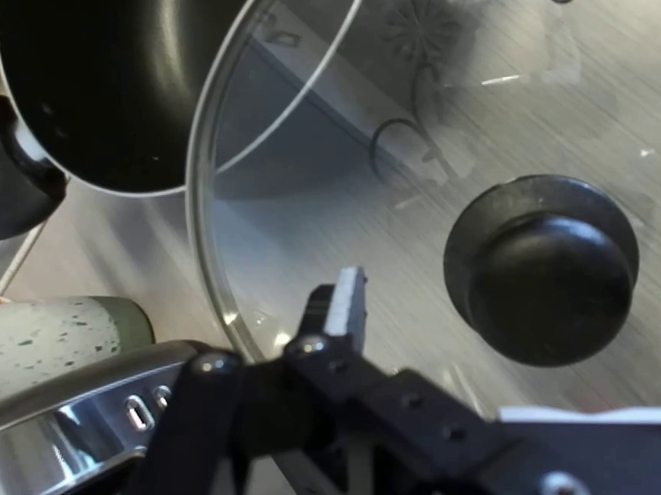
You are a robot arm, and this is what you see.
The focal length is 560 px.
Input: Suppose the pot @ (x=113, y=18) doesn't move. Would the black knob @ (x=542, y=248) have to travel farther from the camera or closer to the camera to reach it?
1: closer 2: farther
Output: 2
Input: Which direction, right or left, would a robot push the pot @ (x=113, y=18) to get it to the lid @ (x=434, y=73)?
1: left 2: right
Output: 2
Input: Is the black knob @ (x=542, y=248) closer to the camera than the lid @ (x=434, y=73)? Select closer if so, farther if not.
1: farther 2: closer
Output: 2
